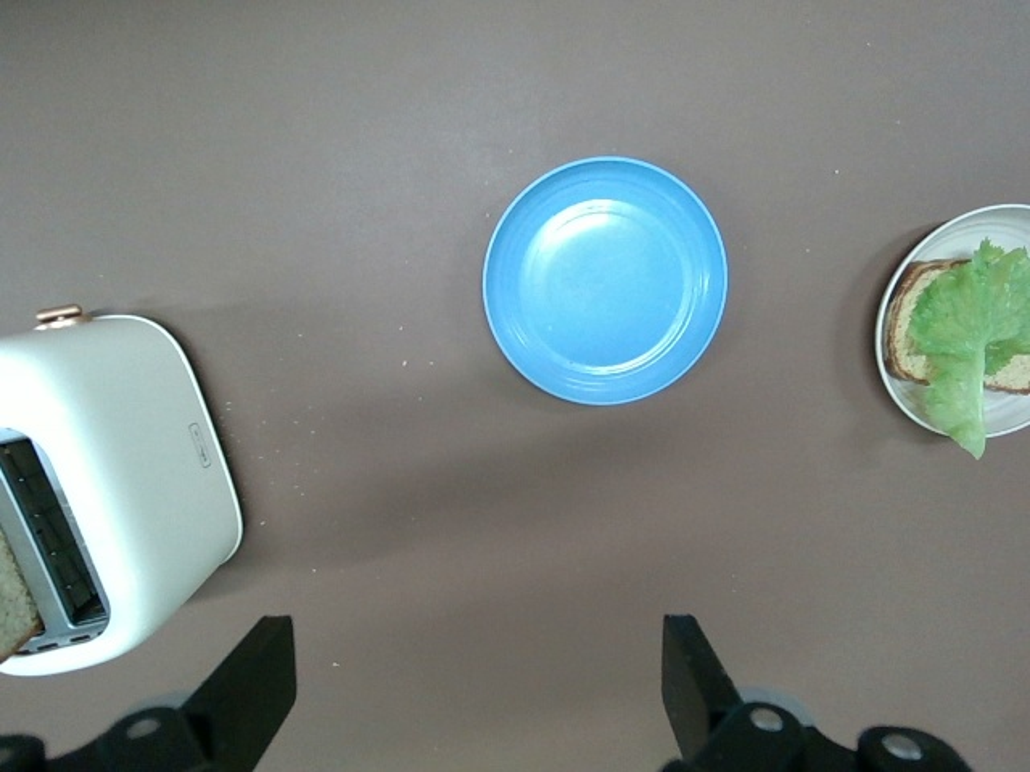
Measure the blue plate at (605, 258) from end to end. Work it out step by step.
Actual size: about 19.8 cm
Edge pixels: (605, 158), (605, 404)
Apparent size = 404 - 158 = 246 px
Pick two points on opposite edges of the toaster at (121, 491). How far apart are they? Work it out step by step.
Actual size: about 25.1 cm
Edge pixels: (121, 316), (121, 653)
Apparent size = 653 - 316 = 337 px
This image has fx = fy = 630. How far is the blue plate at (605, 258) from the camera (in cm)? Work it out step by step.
Depth = focal length * actual size / apparent size = 630 * 19.8 / 246 = 50.7 cm
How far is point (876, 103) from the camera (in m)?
0.50
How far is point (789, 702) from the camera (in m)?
0.62
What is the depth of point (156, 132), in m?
0.49
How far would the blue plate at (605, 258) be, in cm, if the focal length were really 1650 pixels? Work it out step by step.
Depth = focal length * actual size / apparent size = 1650 * 19.8 / 246 = 132.8 cm
